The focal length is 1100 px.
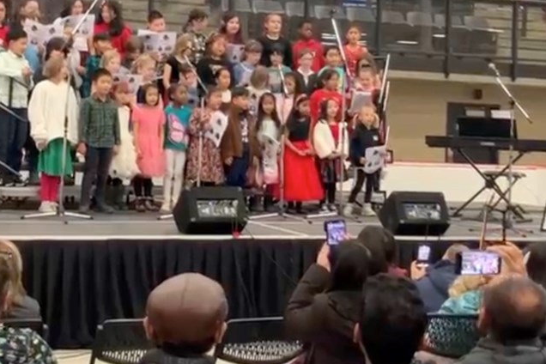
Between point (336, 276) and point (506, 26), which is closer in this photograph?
point (336, 276)

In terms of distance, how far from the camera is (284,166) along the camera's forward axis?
9168 millimetres

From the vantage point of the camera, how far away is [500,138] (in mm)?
9274

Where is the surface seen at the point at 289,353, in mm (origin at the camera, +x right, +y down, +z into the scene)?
(66, 676, 4344)

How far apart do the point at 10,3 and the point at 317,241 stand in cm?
364

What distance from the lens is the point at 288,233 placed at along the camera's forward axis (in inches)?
294

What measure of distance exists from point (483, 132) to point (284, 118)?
5.69 ft

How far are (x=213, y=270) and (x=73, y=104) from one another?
188 centimetres

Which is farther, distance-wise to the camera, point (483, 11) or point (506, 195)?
point (483, 11)

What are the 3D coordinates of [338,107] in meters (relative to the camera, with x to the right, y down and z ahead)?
(0.55, -0.62, 9.20)

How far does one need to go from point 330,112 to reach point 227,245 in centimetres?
250

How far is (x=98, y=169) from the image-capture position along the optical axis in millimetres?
8236

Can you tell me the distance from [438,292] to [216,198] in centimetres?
295

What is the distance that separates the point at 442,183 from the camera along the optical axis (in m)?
12.6

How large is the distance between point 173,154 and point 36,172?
1.05m

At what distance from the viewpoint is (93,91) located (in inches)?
318

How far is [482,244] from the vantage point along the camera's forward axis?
6167 millimetres

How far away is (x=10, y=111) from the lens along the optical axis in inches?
327

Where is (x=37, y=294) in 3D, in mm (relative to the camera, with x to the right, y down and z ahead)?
(-1357, 651, 6405)

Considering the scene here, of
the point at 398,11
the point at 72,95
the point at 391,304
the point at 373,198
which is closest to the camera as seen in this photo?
the point at 391,304

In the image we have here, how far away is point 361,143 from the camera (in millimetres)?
9388

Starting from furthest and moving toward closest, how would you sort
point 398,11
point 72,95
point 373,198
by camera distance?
point 398,11
point 373,198
point 72,95

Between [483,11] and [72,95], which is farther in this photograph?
[483,11]
